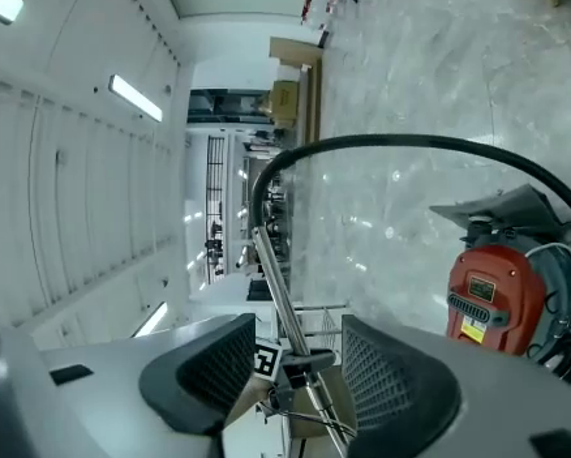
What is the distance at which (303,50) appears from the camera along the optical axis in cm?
283.1

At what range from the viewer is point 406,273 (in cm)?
111.9

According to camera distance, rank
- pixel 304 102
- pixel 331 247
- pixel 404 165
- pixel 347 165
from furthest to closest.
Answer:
1. pixel 304 102
2. pixel 331 247
3. pixel 347 165
4. pixel 404 165

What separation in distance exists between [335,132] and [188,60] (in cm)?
357.3

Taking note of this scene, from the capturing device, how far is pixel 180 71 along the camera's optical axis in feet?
10.391

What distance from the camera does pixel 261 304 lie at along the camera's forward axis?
177.67 inches

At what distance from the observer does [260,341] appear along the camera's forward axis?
34.8 centimetres

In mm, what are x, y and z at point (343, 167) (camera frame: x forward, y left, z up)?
(2176, -673, 713)

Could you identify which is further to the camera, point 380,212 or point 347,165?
point 347,165

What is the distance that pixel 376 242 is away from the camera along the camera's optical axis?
1506mm

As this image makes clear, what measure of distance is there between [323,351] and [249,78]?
5364mm

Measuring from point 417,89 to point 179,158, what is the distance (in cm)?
405.4

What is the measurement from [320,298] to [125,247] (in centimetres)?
301.5

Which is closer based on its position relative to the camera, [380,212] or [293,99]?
[380,212]

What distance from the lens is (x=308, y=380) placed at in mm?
357

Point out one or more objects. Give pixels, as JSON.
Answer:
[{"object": "hose", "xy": [437, 142]}, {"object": "red vacuum cleaner", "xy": [492, 296]}]

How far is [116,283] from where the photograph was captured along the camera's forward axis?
2206 millimetres

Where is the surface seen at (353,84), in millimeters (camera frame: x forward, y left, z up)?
(1754, -724, 1556)
